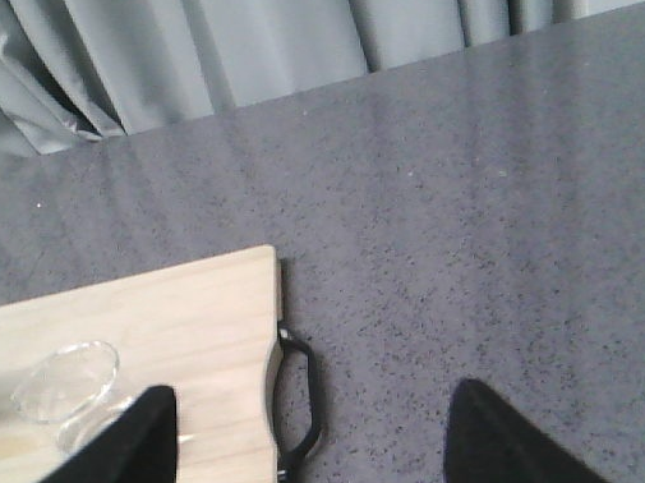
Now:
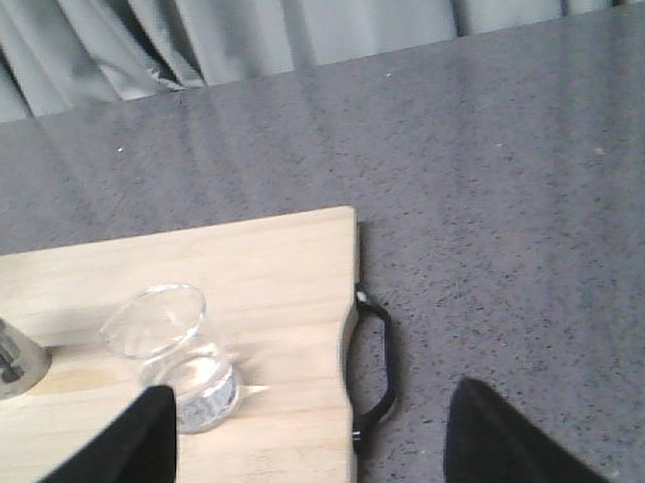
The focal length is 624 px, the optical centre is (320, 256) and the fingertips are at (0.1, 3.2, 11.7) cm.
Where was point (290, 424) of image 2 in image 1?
[216, 472]
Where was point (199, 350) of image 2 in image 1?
[118, 406]
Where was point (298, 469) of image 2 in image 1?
out of view
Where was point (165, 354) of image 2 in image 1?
[81, 415]
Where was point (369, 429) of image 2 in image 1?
[296, 466]
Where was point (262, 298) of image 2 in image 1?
[185, 345]
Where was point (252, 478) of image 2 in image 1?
out of view
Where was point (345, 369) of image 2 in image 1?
[270, 409]
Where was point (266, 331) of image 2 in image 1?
[189, 379]
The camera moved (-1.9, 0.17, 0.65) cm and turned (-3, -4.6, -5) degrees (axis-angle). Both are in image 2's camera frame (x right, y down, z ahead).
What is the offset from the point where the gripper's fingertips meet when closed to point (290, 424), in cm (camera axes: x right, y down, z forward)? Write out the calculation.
Same point in image 1: (216, 472)
Lens distortion: small
With the camera's turn undone = (216, 472) rotated by (3, 4.6, 5) degrees = (252, 426)
Shift in x = 252 − 290 = -38 px
Pixels from centre = 252 − 320 = -68 px
Depth = (focal length × move right − pixels from centre × move ahead) ÷ shift = (624 × (-1.9) − (-68) × 0.65) ÷ (-38) = (-1185.6 − (-44.2)) ÷ (-38) = -1141.4 ÷ (-38) = 30.0 cm
Right of the camera = (x − centre x) × depth ÷ focal length = (290 − 320) × 30.0 ÷ 624 = -1.4 cm
Down from the camera = (y − centre y) × depth ÷ focal length = (424 − 256) × 30.0 ÷ 624 = 8.1 cm
From the fingertips = (right, down, depth) − fingertips = (-1.4, 8.1, 30.0) − (0.1, 3.2, 11.7) = (-1.5, 4.9, 18.3) cm
Between the fingers? no
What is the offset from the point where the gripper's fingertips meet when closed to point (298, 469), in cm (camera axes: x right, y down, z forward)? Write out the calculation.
Same point in image 1: out of view, so can't triangulate
Estimated depth ≈ 27.8 cm
Right of the camera = (x − centre x) × depth ÷ focal length = (298 − 320) × 27.8 ÷ 624 = -1.0 cm
Down from the camera = (y − centre y) × depth ÷ focal length = (469 − 256) × 27.8 ÷ 624 = 9.5 cm
From the fingertips = (right, down, depth) − fingertips = (-1.0, 9.5, 27.8) − (0.1, 3.2, 11.7) = (-1.1, 6.3, 16.1) cm
Between the fingers? no
